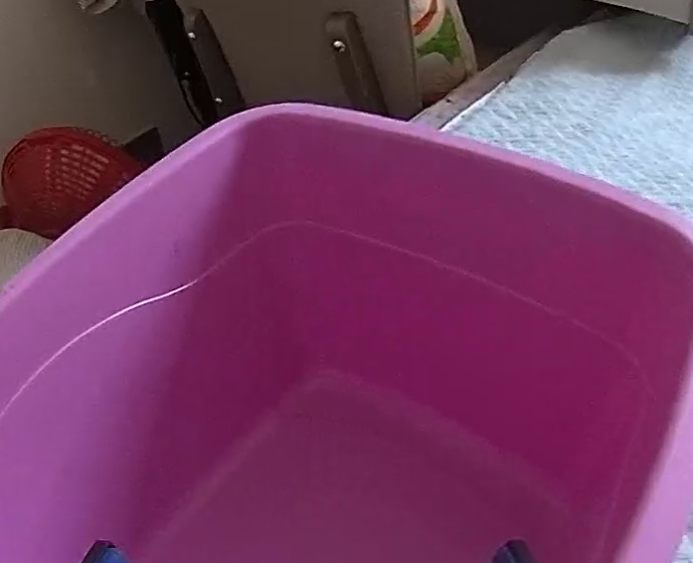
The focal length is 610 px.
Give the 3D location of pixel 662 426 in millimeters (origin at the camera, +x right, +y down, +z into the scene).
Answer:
(95, 39, 162)

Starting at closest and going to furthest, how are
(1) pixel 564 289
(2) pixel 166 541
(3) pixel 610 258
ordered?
(3) pixel 610 258 < (1) pixel 564 289 < (2) pixel 166 541

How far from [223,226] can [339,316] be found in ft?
0.310

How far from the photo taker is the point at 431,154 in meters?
0.269

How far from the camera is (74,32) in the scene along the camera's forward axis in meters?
1.043

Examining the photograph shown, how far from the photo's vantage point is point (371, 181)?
0.975 ft

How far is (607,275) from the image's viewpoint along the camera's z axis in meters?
0.243

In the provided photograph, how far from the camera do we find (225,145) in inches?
11.75

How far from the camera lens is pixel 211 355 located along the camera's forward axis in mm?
333

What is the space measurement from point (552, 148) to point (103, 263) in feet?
1.519

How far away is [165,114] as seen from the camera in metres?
1.296

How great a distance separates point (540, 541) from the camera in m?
0.307

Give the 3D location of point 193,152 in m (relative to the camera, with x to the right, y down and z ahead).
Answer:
(-0.073, -0.065, 0.288)

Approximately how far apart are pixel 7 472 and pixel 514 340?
0.823 feet

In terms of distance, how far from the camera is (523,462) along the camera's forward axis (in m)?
0.336

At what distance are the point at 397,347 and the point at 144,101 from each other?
1089mm

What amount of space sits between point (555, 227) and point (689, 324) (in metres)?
0.076

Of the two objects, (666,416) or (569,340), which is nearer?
(666,416)

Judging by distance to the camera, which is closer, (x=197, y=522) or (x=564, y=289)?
(x=564, y=289)

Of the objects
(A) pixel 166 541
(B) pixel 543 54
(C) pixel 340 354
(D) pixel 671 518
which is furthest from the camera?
(B) pixel 543 54

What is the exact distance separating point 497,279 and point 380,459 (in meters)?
0.141

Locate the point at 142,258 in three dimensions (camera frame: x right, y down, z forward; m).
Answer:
(-0.096, -0.013, 0.279)
